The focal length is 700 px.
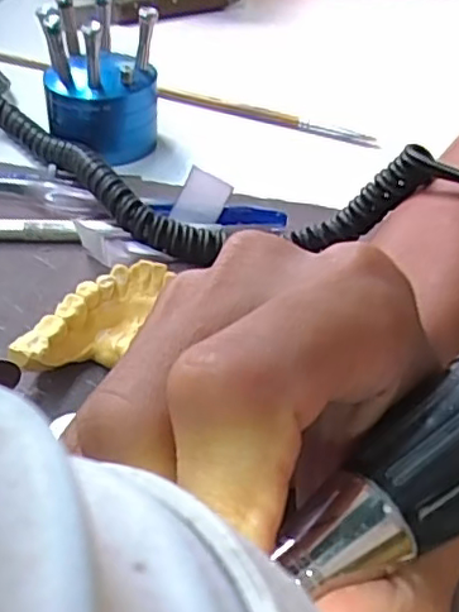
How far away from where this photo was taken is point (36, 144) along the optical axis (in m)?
0.364

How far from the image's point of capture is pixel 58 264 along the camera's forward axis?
29.8 cm

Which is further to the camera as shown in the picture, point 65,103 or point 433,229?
point 65,103

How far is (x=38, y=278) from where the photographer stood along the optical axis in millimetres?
289

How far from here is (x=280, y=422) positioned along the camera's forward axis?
10.1 cm

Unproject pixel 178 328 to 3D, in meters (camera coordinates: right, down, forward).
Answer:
(-0.009, 0.004, 0.126)

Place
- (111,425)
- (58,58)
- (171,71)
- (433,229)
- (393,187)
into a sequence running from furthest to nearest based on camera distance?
(171,71), (58,58), (393,187), (433,229), (111,425)

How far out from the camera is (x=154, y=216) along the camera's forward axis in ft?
0.997

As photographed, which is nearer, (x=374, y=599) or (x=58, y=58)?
(x=374, y=599)

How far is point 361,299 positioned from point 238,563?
0.080 metres

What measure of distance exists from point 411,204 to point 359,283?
15.5 centimetres

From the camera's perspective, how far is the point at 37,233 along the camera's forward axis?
12.10 inches

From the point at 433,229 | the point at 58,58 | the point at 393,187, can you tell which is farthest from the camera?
the point at 58,58

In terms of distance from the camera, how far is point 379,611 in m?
0.112

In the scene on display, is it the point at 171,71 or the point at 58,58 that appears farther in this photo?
the point at 171,71

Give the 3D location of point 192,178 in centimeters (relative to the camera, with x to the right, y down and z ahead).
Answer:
(-1.7, -5.4, 31.1)

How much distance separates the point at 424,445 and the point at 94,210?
23.6 cm

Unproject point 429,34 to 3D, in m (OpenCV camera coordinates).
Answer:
(0.161, -0.219, 0.629)

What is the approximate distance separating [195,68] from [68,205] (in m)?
0.309

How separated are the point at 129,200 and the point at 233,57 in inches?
12.64

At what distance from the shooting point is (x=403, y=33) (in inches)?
24.49

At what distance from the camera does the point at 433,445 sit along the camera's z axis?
4.83 inches
